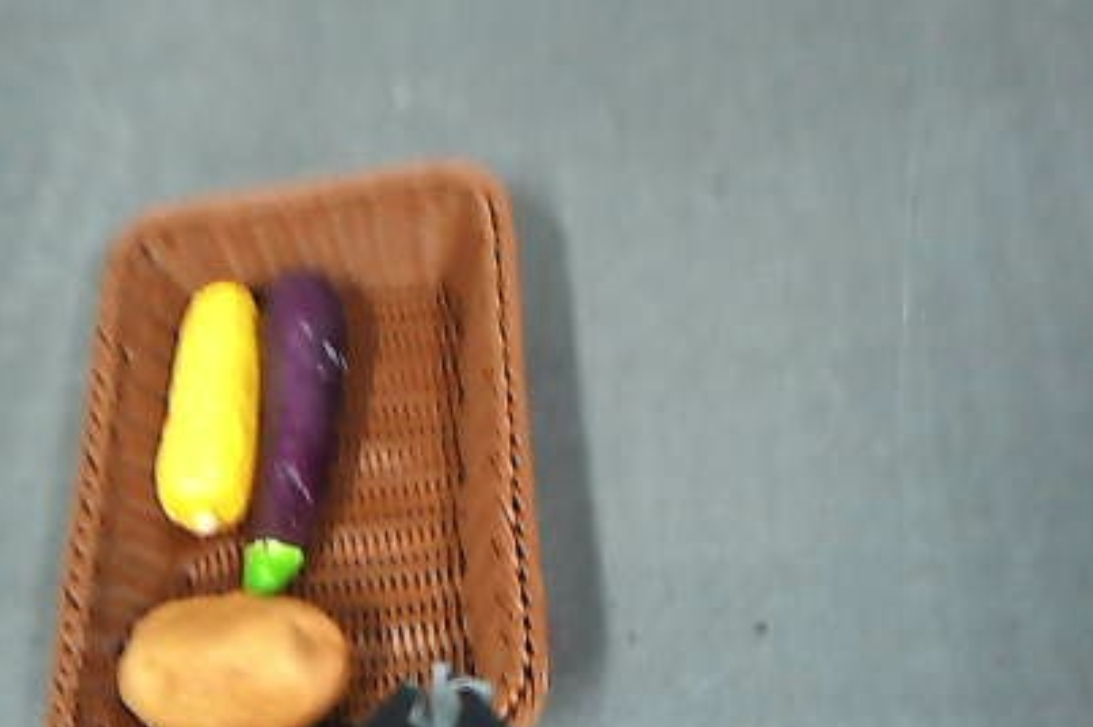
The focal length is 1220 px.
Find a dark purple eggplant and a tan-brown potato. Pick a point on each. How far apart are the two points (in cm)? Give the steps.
Dark purple eggplant: pixel (296, 410), depth ≈ 53.8 cm
Tan-brown potato: pixel (234, 668), depth ≈ 46.2 cm
Gap in the image plane ≈ 10.2 cm
Depth gap = 53.8 - 46.2 = 7.6 cm
Distance = √(gap in the image plane² + depth gap²) = √(10.2² + 7.6²) = 12.7 cm
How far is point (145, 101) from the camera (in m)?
0.72
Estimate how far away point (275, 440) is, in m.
0.54
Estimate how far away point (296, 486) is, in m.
0.53
